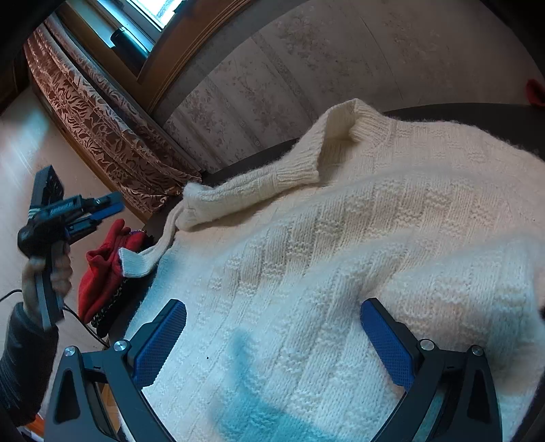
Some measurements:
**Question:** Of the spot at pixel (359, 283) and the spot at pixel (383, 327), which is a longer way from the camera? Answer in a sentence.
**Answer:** The spot at pixel (359, 283) is further away.

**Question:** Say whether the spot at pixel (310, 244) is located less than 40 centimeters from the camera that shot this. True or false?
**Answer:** true

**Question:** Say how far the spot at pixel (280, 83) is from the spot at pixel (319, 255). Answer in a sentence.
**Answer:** The distance is about 33.9 centimeters.

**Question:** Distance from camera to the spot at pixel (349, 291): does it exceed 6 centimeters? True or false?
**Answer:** true

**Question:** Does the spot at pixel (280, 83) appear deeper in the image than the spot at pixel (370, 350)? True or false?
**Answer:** true

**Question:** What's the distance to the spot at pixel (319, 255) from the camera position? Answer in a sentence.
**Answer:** The depth is 14.7 centimeters.

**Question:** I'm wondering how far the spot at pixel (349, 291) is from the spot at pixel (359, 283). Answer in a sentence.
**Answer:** It comes to 0.8 centimeters.

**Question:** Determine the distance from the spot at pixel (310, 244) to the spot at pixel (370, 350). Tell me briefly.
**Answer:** Best guess: 8.4 centimeters.

